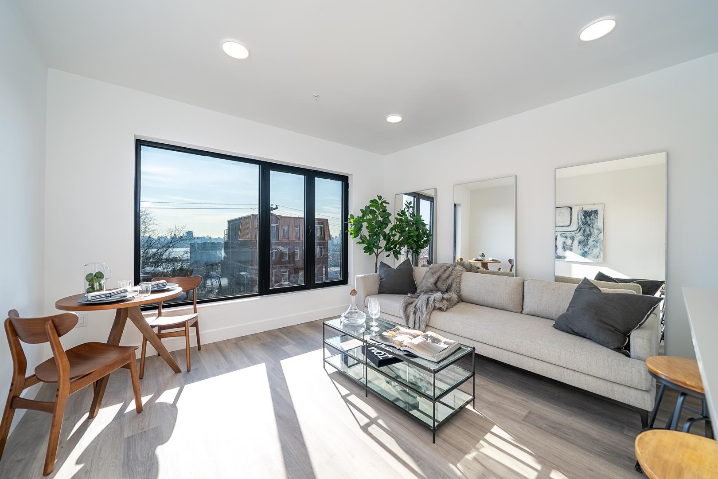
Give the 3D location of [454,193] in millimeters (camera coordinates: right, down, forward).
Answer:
(1313, -634, 3826)

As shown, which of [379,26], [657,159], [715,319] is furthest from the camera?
[657,159]

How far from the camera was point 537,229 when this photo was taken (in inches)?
121

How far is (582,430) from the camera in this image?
1.77 m

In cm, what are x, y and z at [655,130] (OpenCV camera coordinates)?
(253, -93, 239)

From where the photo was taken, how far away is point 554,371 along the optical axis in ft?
6.76

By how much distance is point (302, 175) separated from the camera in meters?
4.09

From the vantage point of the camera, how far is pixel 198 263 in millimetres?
3262

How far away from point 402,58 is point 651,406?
2889 millimetres

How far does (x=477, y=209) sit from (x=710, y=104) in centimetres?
196

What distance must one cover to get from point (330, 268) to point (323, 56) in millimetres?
2942

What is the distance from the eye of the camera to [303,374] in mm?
2479

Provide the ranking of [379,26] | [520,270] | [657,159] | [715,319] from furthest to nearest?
[520,270]
[657,159]
[379,26]
[715,319]

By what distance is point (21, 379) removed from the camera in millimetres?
1547

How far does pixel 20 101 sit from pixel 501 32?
10.8 feet

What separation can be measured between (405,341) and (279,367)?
1323mm

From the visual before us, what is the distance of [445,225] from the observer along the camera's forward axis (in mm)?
3975

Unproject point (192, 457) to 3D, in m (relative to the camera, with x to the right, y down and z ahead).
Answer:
(-0.94, 1.22, 1.57)

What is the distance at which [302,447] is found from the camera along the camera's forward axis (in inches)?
64.8

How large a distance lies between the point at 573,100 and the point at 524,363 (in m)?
2.58

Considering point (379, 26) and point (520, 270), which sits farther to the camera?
point (520, 270)

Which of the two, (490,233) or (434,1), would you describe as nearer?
(434,1)
